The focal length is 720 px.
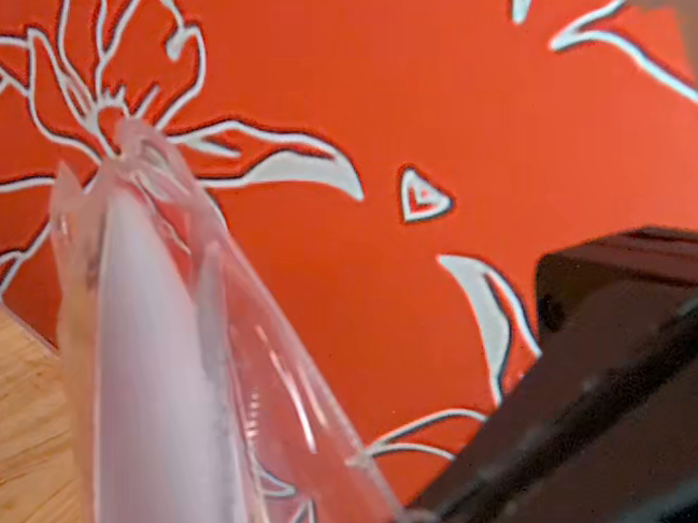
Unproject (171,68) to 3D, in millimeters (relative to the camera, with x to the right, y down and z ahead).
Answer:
(-145, -142, 591)

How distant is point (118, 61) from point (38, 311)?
0.222 metres

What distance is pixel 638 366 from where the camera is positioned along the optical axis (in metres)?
0.115

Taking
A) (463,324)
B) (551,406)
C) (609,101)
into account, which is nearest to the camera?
(551,406)

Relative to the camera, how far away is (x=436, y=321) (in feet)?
1.898

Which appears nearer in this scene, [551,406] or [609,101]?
[551,406]

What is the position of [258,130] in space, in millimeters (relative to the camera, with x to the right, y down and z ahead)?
(-74, -93, 585)

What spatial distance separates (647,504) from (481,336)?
485 mm

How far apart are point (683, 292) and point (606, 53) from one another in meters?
0.443

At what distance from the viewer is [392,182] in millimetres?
571

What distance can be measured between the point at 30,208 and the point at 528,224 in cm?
42.0

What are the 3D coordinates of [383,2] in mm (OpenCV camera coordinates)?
(20, -168, 556)

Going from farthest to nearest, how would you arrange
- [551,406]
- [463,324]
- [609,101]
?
[463,324], [609,101], [551,406]

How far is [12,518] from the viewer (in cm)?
38.8

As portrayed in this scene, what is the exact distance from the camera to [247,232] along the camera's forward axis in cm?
59.7

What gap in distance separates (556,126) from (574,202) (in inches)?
2.01

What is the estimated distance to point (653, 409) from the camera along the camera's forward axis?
0.345 ft

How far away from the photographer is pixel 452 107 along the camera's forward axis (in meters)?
0.557

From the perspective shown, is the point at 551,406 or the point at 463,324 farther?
the point at 463,324

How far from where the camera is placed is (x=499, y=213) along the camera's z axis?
560 millimetres

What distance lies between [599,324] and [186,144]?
1.674ft

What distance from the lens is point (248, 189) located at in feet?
1.944
